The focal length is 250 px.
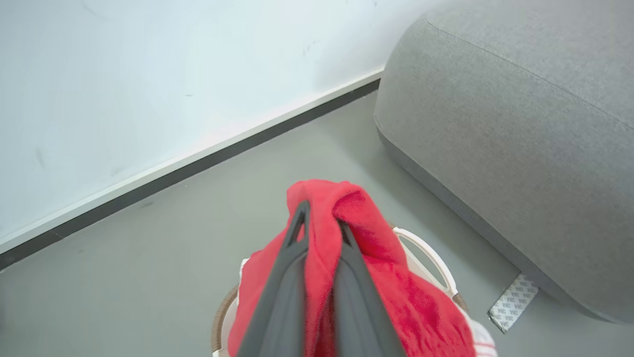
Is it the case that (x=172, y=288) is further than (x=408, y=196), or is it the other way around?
(x=408, y=196)

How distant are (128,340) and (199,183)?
1.149 feet

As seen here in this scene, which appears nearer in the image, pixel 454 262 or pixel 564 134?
pixel 564 134

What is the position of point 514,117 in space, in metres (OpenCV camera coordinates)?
(0.262, -0.081, 0.332)

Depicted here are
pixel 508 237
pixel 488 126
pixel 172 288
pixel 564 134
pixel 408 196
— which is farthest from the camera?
pixel 408 196

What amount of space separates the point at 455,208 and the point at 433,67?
27.1 cm

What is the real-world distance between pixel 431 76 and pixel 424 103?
0.045 meters

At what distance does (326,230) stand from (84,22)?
499mm

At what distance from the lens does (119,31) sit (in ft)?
1.249

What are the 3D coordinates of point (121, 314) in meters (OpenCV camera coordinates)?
(-0.371, 0.258, 0.446)

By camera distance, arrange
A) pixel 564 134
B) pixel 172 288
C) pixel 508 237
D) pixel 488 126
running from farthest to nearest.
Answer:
pixel 172 288 → pixel 508 237 → pixel 488 126 → pixel 564 134

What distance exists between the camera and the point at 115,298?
462 mm

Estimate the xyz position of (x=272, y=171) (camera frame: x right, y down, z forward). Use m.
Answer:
(-0.113, -0.019, 0.648)

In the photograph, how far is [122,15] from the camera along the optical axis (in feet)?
1.217

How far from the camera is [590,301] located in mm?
340

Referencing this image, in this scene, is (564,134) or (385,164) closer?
(564,134)

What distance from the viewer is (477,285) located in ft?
1.567

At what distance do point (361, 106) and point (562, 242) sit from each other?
1.943 ft

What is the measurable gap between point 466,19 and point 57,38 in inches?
23.77

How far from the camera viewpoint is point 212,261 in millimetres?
507

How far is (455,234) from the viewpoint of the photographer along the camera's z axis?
0.537 metres

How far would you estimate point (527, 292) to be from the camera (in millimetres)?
469

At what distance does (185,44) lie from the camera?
0.447 m
